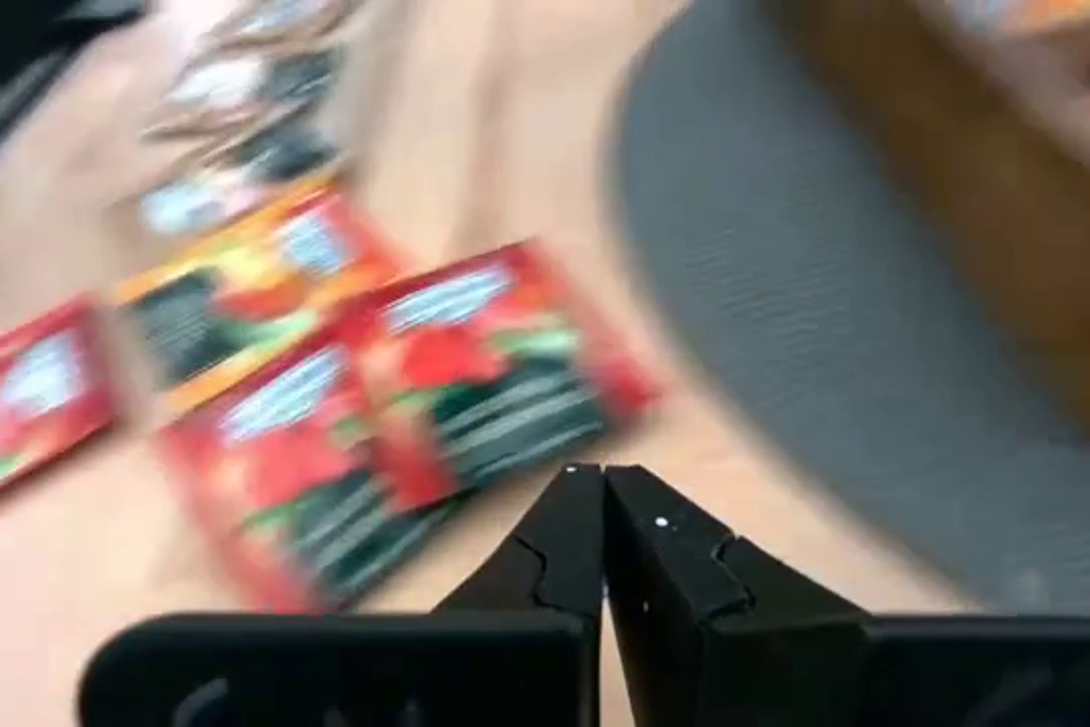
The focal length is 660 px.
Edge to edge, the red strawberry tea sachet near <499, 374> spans 6.5 cm.
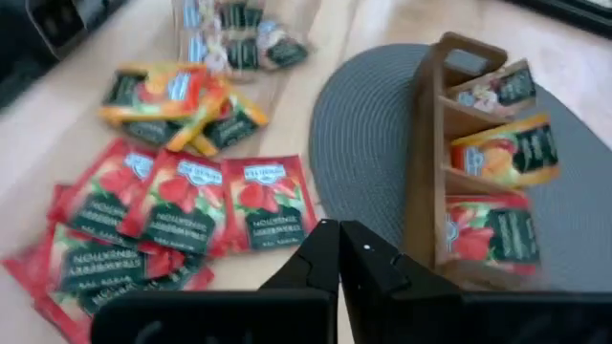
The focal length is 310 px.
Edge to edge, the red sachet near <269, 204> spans 6.3 cm.
